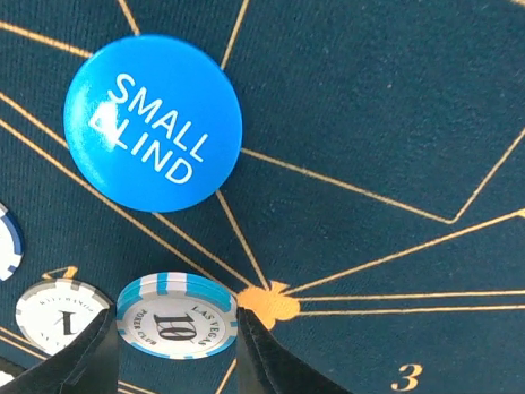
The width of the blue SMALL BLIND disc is 1.9 inches.
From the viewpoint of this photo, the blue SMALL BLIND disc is 4.8 inches away.
